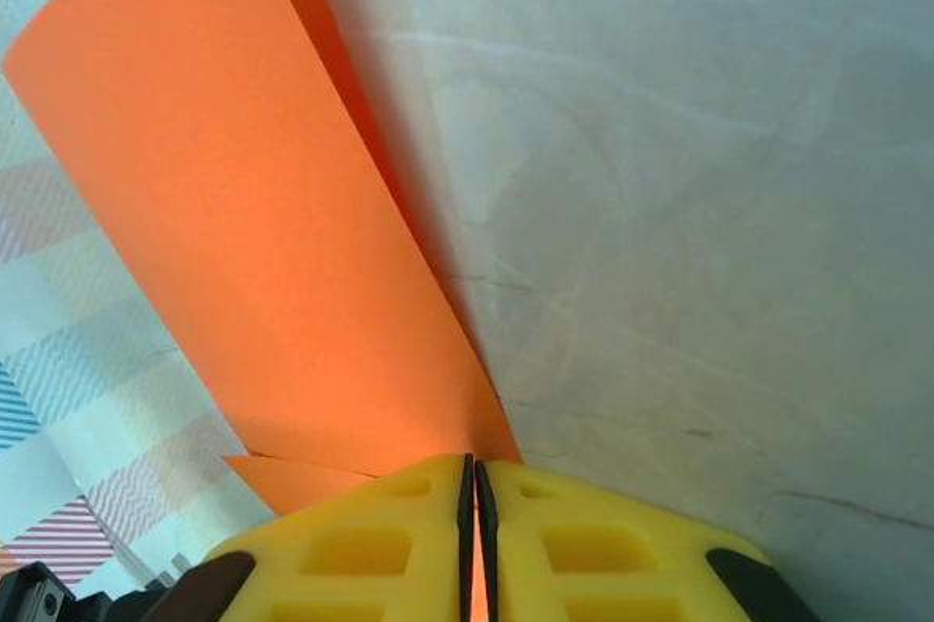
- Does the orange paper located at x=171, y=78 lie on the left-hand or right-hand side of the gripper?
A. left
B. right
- A
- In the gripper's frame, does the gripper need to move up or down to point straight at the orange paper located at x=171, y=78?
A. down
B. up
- B
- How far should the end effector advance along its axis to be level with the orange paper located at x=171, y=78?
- 2.5 cm.
